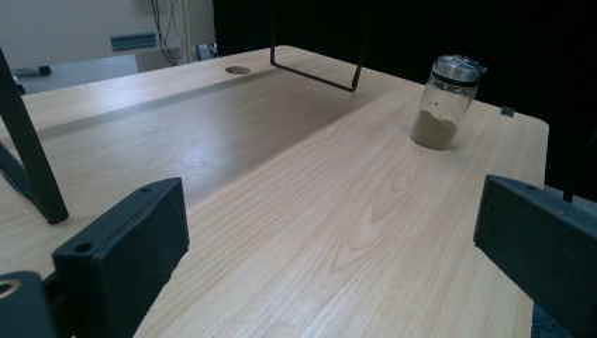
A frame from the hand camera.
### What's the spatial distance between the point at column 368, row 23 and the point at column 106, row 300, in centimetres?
58.2 cm

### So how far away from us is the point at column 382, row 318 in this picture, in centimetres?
22.0 cm

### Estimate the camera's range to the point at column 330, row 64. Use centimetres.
73.7 cm

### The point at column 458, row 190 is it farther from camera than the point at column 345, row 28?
nope

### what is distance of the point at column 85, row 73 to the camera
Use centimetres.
216.5 cm

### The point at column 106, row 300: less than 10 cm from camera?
yep

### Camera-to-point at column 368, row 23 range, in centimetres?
54.0 cm

